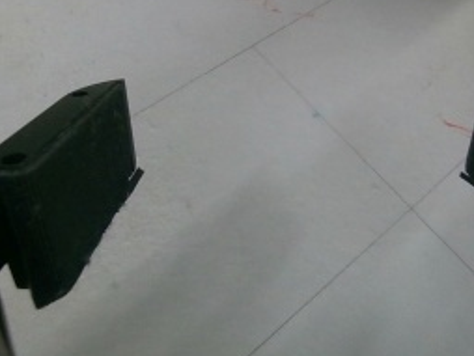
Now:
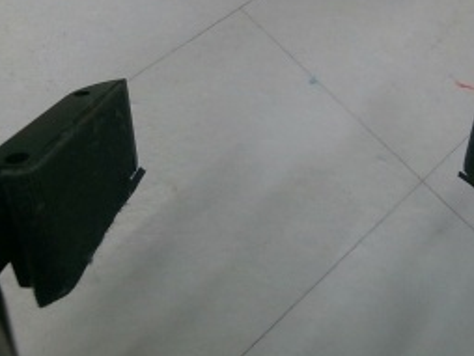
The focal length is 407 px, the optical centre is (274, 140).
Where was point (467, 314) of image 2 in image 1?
[448, 330]
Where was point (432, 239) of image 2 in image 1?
[418, 261]
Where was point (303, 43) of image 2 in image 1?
[308, 80]
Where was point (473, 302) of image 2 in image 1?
[453, 320]
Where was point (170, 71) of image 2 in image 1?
[188, 100]
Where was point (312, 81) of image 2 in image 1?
[315, 114]
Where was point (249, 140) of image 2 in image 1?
[257, 165]
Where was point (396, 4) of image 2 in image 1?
[392, 49]
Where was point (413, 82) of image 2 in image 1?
[405, 120]
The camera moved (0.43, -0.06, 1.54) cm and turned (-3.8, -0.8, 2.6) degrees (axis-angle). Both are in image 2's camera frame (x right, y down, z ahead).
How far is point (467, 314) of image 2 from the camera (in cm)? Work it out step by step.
Same point in image 1: (448, 330)
Lens distortion: small
With the camera's turn undone = (448, 330) rotated by (3.8, 0.8, -2.6) degrees = (458, 291)
Shift in y = 291 - 314 = -23 px
Pixels from centre = 291 - 140 = 151 px
Depth = (focal length * move down - pixels from centre * move ahead) / shift = (407 * (-0.06) - 151 * 1.54) / (-23) = (-24.42 - 232.54) / (-23) = -256.96 / (-23) = 11.2 cm
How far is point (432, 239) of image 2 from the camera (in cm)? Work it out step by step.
Same point in image 1: (418, 261)
Lens distortion: small
With the camera's turn undone = (418, 261) rotated by (3.8, 0.8, -2.6) degrees = (427, 226)
Shift in y = 226 - 239 = -13 px
Pixels from centre = 226 - 140 = 86 px
Depth = (focal length * move down - pixels from centre * move ahead) / shift = (407 * (-0.06) - 86 * 1.54) / (-13) = (-24.42 - 132.44) / (-13) = -156.86 / (-13) = 12.1 cm
